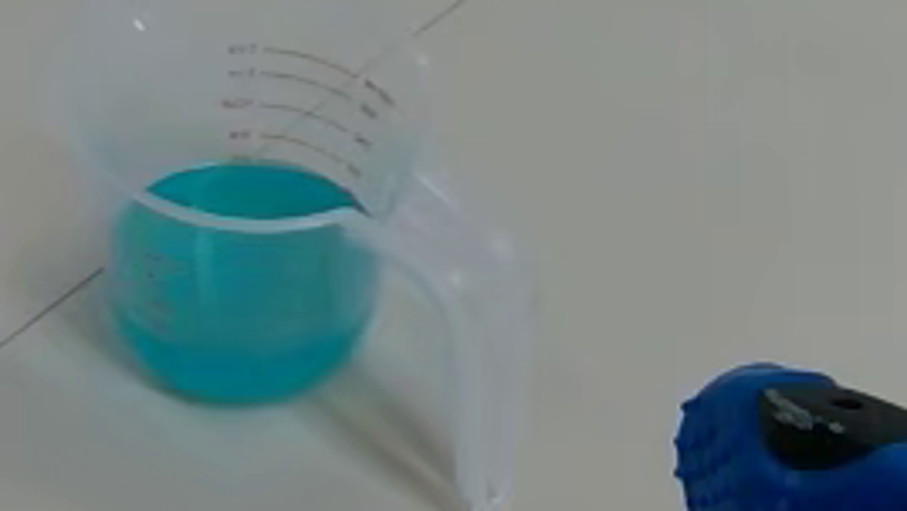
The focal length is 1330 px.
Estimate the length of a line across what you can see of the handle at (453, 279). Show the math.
Actual size: about 7.8 cm
Edge pixels: (414, 177), (518, 445)
Size in the image = sqrt((518 - 414)^2 + (445 - 177)^2) = 287 px
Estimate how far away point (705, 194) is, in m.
0.428
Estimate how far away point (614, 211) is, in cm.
42.3
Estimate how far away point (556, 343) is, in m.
0.389
